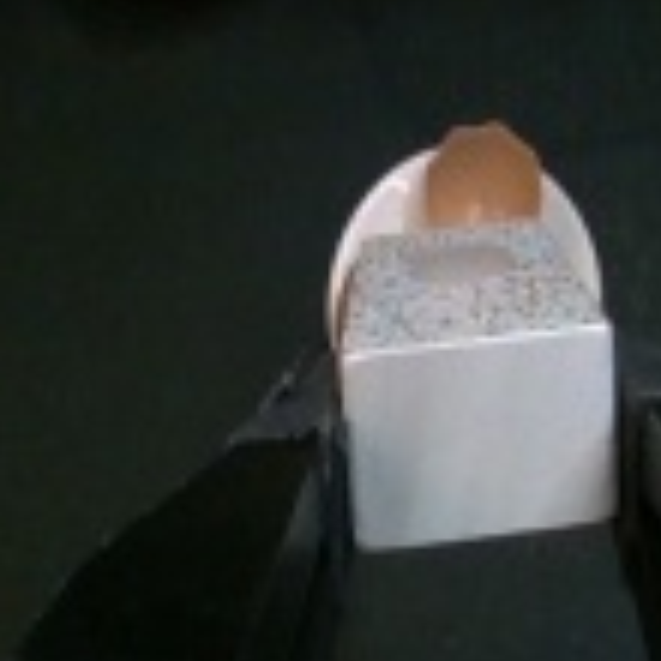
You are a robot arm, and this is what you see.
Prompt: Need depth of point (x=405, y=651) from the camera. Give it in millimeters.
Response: 314

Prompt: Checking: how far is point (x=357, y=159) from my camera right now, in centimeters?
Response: 38.9

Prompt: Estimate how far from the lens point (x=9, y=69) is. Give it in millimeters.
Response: 437

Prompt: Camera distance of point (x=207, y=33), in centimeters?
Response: 42.7

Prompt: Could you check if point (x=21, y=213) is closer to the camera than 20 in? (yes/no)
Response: Yes

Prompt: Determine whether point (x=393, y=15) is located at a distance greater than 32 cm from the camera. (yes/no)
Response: Yes

